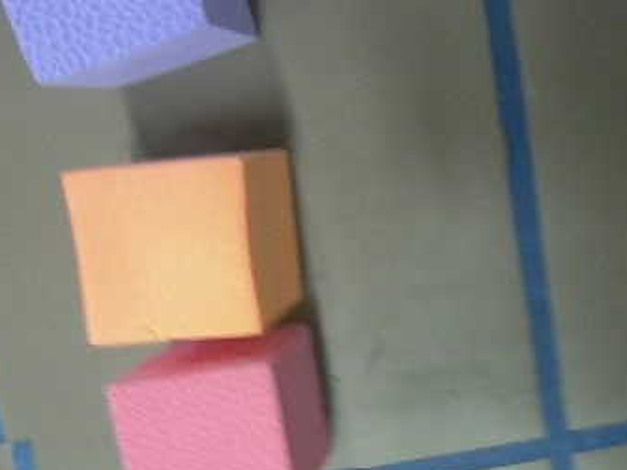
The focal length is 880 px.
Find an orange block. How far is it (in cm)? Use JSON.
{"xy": [188, 242], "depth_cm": 28.6}
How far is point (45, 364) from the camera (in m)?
0.369
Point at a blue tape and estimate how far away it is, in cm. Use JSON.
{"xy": [502, 36], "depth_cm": 32.0}
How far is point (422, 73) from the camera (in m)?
0.326
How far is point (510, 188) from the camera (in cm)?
33.6
